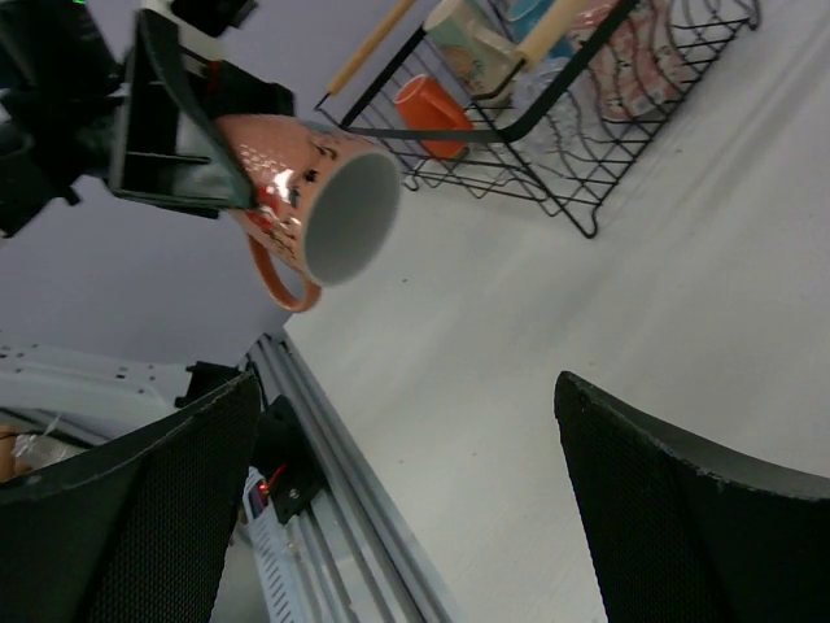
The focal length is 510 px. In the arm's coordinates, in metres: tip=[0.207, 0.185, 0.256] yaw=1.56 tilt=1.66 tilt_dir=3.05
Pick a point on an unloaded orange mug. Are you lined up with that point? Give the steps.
Unloaded orange mug: pixel (327, 184)
Where the gripper would land if it went straight down: (685, 600)
Error right in the image ≈ -0.031 m
Error up in the image ≈ 0.125 m
Image right, in the arm's axes = (cos(yaw), sin(yaw)) = (cos(1.56), sin(1.56)) = (0.011, 1.000)
Image up, in the arm's axes = (-sin(yaw), cos(yaw)) = (-1.000, 0.011)
Move = error right × image right + error up × image up = -0.031 × (0.011, 1.000) + 0.125 × (-1.000, 0.011) = (-0.125, -0.030) m
Target = tip + move = (0.207, 0.185) + (-0.125, -0.030) = (0.082, 0.155) m
Distance to move = √((-0.125)² + (-0.030)²) = 0.129 m
Lined up (within 0.02 m)? 0.129 ≥ 0.02, so no
